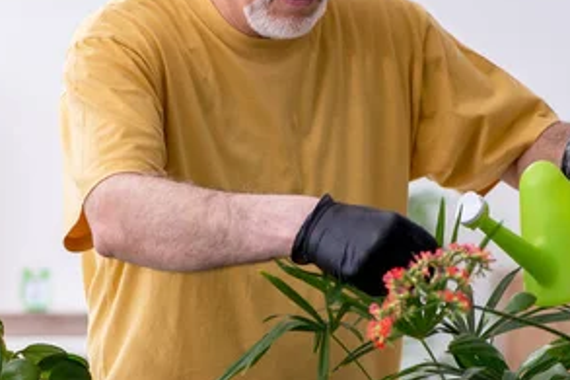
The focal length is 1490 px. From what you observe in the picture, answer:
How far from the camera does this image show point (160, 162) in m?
1.66

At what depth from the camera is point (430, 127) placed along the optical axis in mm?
2055

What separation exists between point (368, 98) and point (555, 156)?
25cm

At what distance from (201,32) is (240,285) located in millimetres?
344

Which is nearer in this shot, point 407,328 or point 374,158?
point 407,328

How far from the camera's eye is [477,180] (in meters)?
2.06

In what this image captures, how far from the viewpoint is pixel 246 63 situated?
1.93m

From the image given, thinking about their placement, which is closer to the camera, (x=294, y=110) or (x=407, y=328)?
(x=407, y=328)

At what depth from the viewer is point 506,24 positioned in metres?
5.20

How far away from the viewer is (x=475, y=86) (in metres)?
2.04

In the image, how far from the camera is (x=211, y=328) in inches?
71.8

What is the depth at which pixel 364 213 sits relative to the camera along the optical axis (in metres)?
1.28

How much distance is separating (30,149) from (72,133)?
3274mm

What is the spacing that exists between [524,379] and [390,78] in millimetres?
1116

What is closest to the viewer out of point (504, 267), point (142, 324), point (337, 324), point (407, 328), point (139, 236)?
point (407, 328)

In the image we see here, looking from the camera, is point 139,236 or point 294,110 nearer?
point 139,236

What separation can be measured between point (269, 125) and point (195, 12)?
0.18m

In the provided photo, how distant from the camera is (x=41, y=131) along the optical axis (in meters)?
4.96

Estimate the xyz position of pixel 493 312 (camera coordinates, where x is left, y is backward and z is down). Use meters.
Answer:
(-0.13, -0.95, 0.08)

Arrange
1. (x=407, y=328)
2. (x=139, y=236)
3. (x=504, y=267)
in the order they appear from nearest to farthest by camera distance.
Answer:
(x=407, y=328)
(x=139, y=236)
(x=504, y=267)

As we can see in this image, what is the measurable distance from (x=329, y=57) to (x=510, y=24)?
10.9 feet

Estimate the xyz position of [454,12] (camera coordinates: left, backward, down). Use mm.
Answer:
(-583, -5185, -612)

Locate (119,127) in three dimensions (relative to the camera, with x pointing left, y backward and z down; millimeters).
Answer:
(184, -1652, -69)
